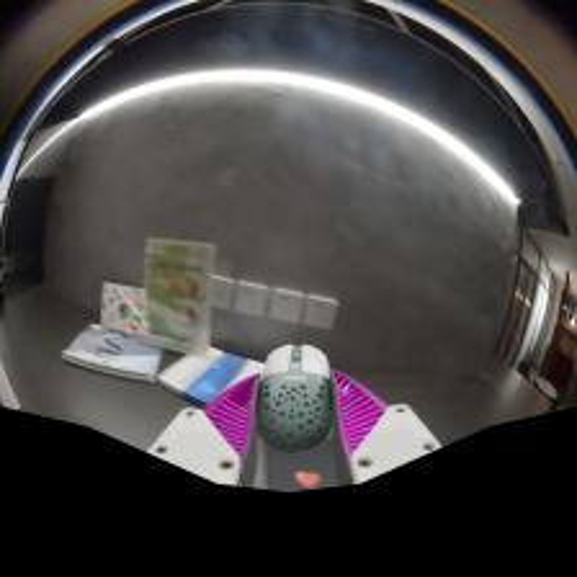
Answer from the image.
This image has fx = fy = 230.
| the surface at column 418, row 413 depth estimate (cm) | 50.4 |
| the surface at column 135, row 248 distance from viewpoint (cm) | 58.8 |
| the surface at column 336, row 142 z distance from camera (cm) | 55.7 |
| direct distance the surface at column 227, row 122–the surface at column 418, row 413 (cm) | 104.5 |
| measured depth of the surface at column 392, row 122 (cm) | 54.4 |
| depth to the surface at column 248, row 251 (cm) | 61.0 |
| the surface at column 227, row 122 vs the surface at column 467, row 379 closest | surface at column 227, row 122 |
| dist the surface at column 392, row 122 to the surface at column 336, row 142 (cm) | 25.4 |
